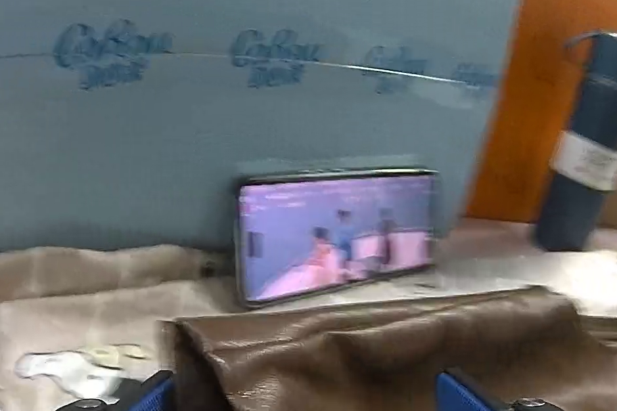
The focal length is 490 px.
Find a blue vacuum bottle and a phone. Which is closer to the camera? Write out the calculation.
Blue vacuum bottle: pixel (588, 163), depth ~ 38.4 cm
Phone: pixel (310, 234), depth ~ 28.2 cm
Depths: 28.2 < 38.4
Answer: phone
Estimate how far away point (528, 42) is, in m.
0.382
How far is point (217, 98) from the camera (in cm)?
22.8
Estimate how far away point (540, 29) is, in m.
0.376
